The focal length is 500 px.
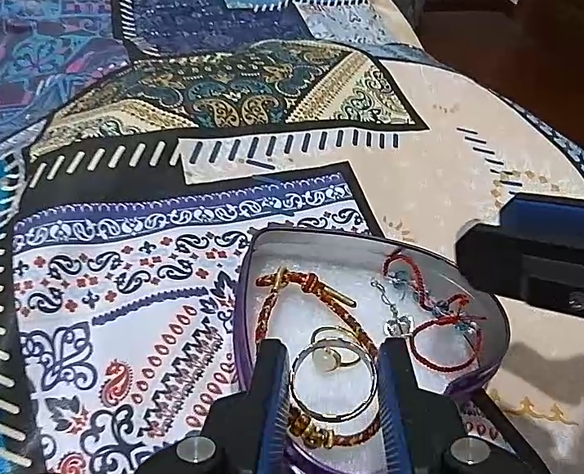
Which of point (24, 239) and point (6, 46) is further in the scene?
point (6, 46)

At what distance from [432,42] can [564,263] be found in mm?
1775

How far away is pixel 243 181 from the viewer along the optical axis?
0.24m

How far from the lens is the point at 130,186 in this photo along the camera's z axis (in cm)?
22.2

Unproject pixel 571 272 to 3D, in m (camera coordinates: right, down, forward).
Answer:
(0.063, 0.008, 0.101)

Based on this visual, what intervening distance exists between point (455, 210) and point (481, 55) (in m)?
1.69

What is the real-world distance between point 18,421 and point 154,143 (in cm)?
14.3

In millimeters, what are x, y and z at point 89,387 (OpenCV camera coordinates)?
(-76, 55, 170)

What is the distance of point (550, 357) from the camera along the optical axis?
19.5cm

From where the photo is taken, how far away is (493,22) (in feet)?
6.21

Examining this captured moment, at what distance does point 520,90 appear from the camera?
61.92 inches

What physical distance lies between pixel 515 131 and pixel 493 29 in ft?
6.09

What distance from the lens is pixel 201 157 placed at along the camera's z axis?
9.62 inches

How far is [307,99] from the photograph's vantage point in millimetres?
285

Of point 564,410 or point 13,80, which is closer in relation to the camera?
point 564,410

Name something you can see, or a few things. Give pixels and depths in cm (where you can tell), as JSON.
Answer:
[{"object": "heart-shaped purple tray", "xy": [484, 356], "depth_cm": 16.6}, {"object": "thin silver hoop", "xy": [332, 383]}]

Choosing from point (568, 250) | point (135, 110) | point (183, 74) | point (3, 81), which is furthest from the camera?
point (3, 81)

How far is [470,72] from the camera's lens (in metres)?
1.58
